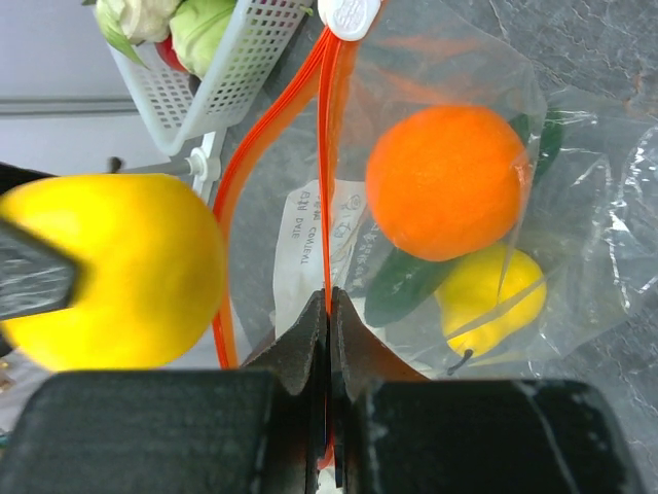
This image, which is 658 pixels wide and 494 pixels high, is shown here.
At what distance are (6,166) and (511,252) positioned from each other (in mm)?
285

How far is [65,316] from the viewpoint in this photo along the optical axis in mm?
116

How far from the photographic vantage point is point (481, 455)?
3.0 centimetres

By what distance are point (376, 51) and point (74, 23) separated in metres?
0.573

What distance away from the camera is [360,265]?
234mm

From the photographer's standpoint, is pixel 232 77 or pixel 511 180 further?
pixel 232 77

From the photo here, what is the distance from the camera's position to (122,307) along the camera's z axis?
120mm

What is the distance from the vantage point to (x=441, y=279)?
10.12 inches

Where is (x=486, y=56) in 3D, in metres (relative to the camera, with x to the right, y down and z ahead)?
(0.111, -0.141, 0.292)

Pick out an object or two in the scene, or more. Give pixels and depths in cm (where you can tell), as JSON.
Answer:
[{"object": "dark green cucumber", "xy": [404, 290], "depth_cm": 25.1}, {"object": "small yellow fruit", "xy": [496, 298], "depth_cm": 26.2}, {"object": "orange-red zipper", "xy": [327, 185]}]

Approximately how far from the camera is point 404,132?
0.190 metres

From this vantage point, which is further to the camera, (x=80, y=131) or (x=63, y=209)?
(x=80, y=131)

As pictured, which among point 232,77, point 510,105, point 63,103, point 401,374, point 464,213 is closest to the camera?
point 401,374

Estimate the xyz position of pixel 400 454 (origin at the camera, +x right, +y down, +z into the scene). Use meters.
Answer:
(0.005, 0.016, 0.031)

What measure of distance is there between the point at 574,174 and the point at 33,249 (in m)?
0.290

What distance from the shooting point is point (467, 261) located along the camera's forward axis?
26.0cm

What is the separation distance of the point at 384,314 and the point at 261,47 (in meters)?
0.300

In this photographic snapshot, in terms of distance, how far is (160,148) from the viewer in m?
0.456
